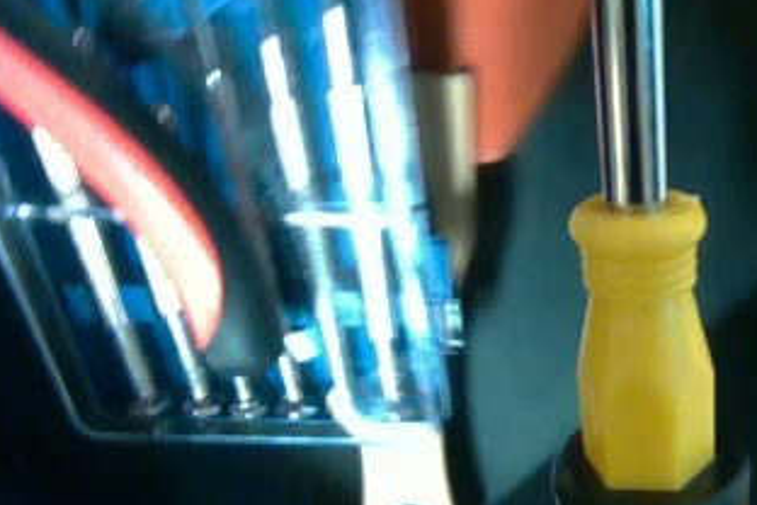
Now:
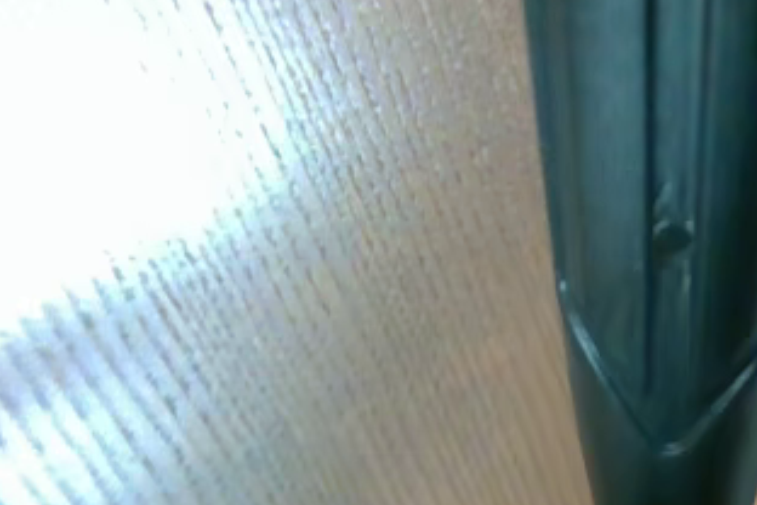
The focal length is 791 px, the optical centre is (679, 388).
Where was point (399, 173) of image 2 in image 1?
out of view
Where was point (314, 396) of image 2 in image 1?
out of view
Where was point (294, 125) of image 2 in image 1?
out of view
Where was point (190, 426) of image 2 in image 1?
out of view
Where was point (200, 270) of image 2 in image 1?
out of view
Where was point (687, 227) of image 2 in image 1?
moved
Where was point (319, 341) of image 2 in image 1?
out of view
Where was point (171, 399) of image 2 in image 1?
out of view
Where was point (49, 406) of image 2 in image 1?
out of view
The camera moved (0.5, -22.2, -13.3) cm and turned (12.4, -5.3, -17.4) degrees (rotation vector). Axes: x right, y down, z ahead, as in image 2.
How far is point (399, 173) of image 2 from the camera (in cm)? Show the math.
Match in image 1: out of view, so can't triangulate
Estimated depth ≈ 19.2 cm
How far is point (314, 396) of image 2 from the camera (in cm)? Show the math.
Match in image 1: out of view, so can't triangulate
Estimated depth ≈ 21.0 cm
